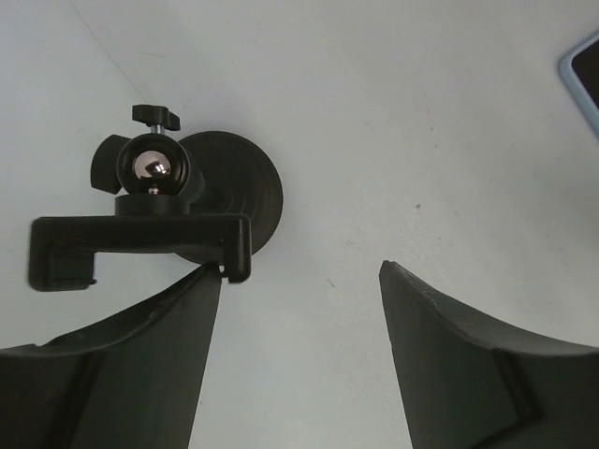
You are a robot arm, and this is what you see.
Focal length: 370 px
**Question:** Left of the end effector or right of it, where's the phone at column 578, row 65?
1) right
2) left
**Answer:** 1

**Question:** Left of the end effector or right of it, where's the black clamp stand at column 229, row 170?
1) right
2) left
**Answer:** 2

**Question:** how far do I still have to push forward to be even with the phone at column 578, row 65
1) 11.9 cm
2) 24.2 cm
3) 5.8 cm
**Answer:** 2

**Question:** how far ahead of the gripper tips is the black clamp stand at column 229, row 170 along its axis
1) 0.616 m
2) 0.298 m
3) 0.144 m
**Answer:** 3

